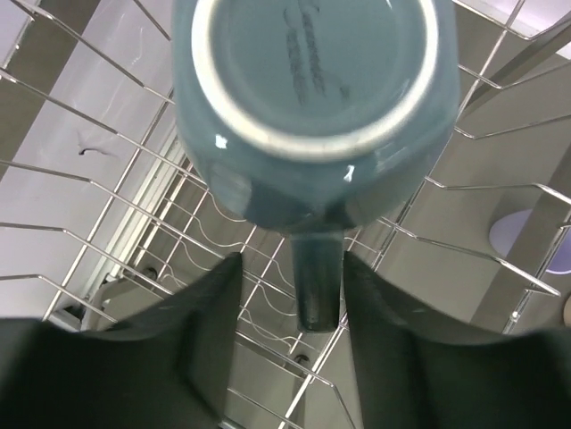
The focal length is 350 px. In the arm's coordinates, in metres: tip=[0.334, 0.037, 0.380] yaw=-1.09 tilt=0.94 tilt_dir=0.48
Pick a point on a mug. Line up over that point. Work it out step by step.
Mug: at (318, 105)
Where the gripper would land: (292, 259)
Error right in the image ~ 0.009 m
Error up in the image ~ 0.045 m
Image right, in the arm's axes = (cos(yaw), sin(yaw)) = (cos(-1.09), sin(-1.09)) = (0.462, -0.887)
Image up, in the arm's axes = (-sin(yaw), cos(yaw)) = (0.887, 0.462)
Move = error right * image right + error up * image up = 0.009 * (0.462, -0.887) + 0.045 * (0.887, 0.462) = (0.044, 0.013) m
Target = tip + move = (0.334, 0.037) + (0.044, 0.013) = (0.378, 0.050) m
Distance to move = sqrt(0.044**2 + 0.013**2) = 0.046 m
Lined up before moving (within 0.02 m)? 0.046 >= 0.02, so no
